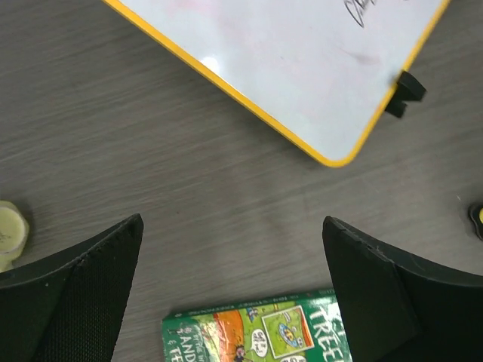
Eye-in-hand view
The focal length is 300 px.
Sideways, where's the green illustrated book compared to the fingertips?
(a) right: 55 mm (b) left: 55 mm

a

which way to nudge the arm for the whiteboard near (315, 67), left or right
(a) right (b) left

a

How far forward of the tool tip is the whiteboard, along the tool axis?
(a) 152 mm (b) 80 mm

a

